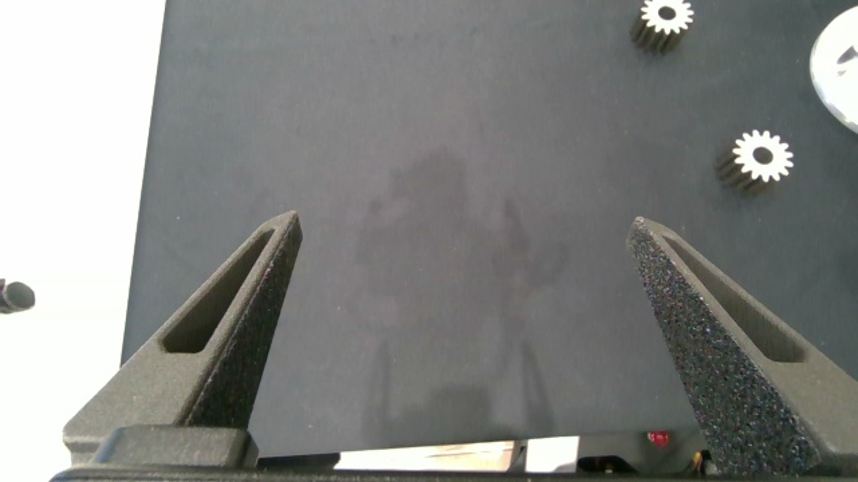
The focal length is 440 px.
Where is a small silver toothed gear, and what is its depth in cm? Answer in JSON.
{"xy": [755, 165], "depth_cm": 32.0}
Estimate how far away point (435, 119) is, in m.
0.38
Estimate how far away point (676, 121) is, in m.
0.36
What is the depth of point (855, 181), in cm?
33.8
